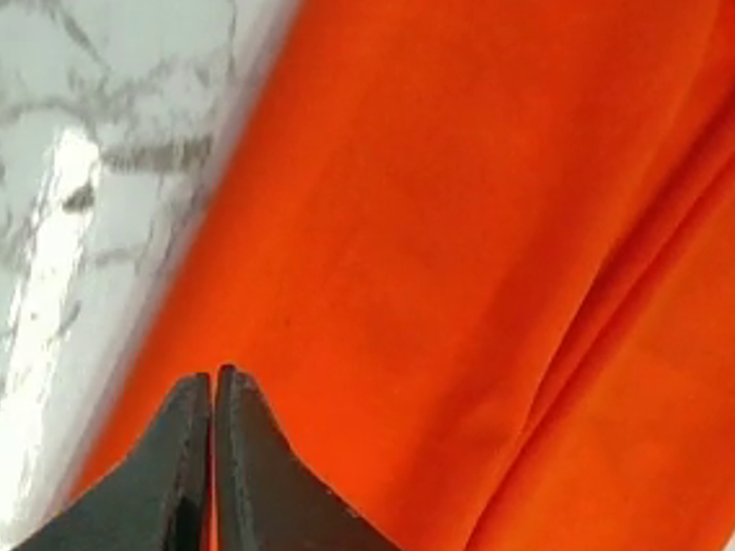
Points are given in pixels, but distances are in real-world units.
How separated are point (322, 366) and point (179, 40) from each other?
90mm

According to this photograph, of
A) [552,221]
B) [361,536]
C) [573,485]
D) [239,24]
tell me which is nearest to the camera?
[361,536]

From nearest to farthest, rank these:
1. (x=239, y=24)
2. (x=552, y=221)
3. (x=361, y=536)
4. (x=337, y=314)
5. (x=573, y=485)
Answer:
(x=361, y=536) < (x=239, y=24) < (x=337, y=314) < (x=552, y=221) < (x=573, y=485)

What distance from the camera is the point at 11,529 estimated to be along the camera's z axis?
9.44 inches

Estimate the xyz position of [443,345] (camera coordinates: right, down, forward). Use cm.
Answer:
(1.9, 1.9, 27.5)

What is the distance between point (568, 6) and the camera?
0.860ft

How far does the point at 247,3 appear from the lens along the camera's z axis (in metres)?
0.229

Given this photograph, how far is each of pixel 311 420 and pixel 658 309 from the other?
0.110 meters

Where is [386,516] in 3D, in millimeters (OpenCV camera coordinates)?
(4, 66, 283)

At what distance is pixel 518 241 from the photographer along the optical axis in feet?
0.909

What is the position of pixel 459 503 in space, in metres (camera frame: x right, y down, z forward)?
(0.024, 0.063, 0.288)

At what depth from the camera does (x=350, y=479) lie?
27.7cm

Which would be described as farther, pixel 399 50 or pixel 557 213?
pixel 557 213

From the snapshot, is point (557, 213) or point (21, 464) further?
point (557, 213)

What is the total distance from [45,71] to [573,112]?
0.450ft

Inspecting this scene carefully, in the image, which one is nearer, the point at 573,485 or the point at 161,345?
the point at 161,345

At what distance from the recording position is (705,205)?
0.304 m

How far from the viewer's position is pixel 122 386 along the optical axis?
242 mm

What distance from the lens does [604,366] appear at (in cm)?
30.1

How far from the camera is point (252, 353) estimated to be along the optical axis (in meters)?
0.252

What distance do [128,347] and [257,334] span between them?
32mm

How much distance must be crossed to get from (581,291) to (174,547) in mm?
214

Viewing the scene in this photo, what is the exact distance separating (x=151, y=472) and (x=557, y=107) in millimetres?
194
